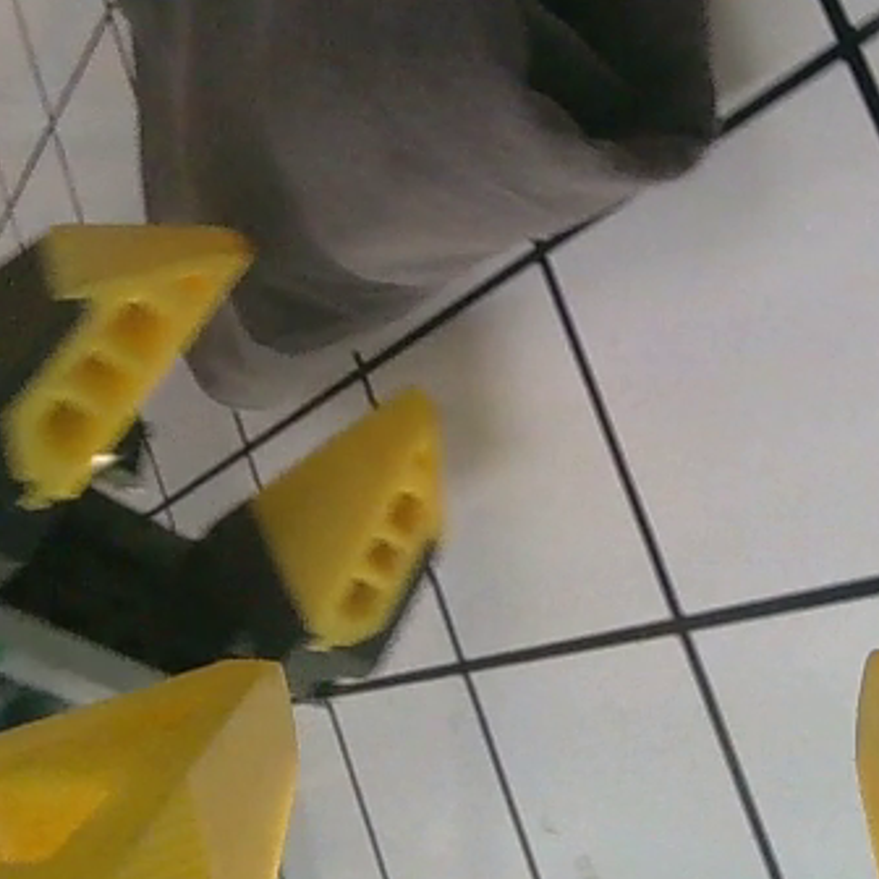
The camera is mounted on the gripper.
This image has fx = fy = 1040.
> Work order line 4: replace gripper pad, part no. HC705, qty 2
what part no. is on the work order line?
HC705
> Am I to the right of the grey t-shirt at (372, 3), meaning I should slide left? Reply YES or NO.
YES
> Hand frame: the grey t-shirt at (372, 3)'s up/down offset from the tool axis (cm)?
up: 4.0
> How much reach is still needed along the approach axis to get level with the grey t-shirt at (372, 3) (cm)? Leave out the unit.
13.6
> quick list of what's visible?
Grey-brown fabric, yellow gripper fingers, white surface with black lines
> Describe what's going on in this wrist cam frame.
A bunched piece of grey-brown fabric is at the top of the frame, over a white surface with a grid of black lines. Yellow fingertips on dark mounts, some with round holes, come in from the left, and more yellow shows along the bottom left and right edges. The image is a bit blurry.
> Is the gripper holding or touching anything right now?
The yellow fingers at the bottom edges look open with nothing between them, though I can't rule out contact out of view.
